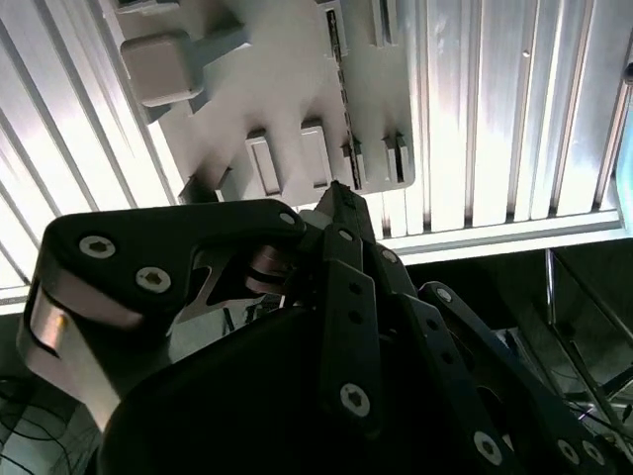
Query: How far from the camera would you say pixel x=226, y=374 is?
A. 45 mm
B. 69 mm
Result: B
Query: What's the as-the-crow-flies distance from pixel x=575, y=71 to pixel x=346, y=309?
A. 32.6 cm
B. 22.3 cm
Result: A
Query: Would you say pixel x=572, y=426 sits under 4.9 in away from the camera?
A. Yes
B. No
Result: A
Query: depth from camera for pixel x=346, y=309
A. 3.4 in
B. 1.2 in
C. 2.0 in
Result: A
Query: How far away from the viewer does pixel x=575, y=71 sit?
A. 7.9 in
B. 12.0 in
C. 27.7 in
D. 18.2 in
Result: B
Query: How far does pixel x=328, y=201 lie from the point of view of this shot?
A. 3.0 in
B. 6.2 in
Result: B
